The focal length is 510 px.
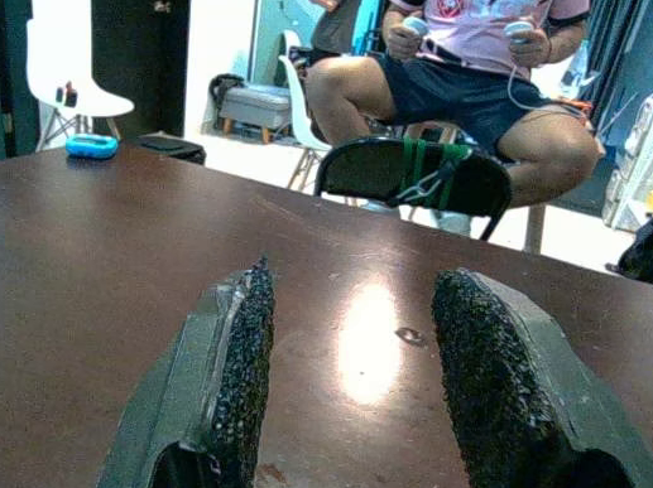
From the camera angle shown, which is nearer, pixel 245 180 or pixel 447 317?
pixel 447 317

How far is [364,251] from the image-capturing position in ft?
1.86

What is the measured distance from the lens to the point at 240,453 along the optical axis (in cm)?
7.3

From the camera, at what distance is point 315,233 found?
0.59 meters

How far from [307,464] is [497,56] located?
1163 mm

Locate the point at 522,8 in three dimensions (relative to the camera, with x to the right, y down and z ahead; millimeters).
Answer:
(461, -557, 1198)

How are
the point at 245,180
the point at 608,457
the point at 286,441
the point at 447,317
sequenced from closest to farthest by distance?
the point at 608,457
the point at 447,317
the point at 286,441
the point at 245,180

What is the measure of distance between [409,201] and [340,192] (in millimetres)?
147

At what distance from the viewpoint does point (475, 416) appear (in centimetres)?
8.9

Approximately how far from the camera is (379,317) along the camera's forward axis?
44.2 centimetres

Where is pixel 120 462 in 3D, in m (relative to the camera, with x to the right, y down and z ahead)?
(-0.027, 0.028, 0.067)

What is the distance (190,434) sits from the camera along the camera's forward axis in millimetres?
68

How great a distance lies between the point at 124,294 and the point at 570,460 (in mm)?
396

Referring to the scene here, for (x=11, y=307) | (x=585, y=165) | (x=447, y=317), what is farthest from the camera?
(x=585, y=165)

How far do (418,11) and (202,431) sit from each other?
144.1 cm

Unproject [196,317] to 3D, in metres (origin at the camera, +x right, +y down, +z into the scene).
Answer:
(-0.022, 0.012, 0.085)

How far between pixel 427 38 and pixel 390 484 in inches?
47.17

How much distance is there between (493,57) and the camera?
3.982 feet

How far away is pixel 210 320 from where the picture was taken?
84 mm

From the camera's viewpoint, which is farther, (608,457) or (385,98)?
(385,98)

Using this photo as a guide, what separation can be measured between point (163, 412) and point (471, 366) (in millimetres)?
53

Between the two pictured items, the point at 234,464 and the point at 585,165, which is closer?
the point at 234,464

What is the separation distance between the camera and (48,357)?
12.89 inches
